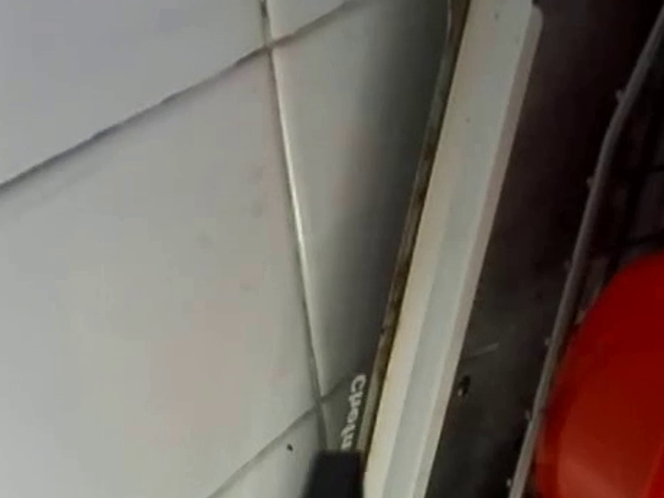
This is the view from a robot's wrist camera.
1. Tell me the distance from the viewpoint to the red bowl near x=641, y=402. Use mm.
Maybe 237 mm.
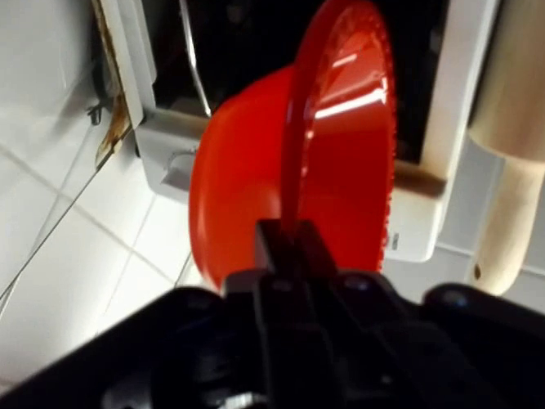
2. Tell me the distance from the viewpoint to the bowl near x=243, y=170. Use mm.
Maybe 188 mm.
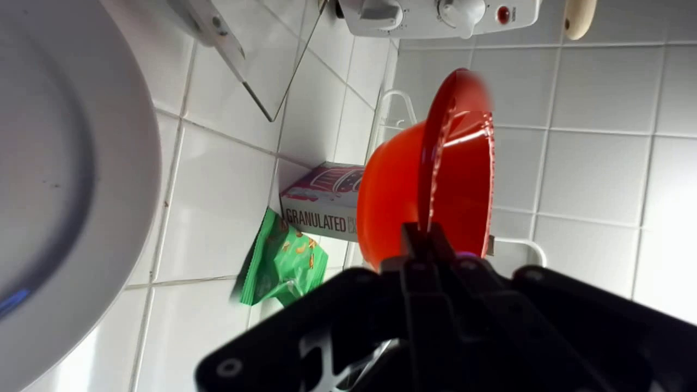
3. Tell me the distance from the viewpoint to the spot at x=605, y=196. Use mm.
Maybe 506 mm.
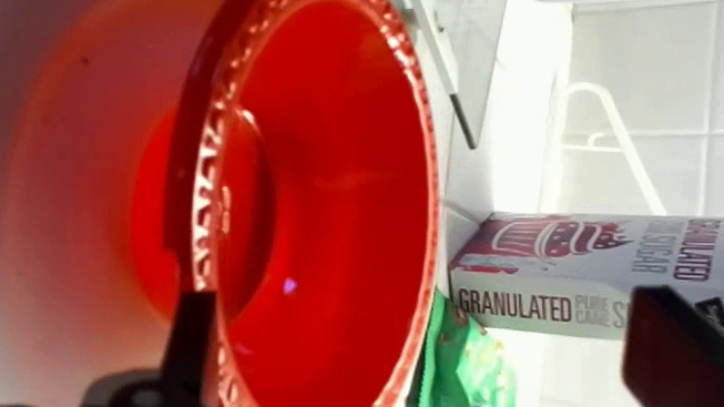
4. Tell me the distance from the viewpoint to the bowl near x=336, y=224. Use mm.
Maybe 297 mm.
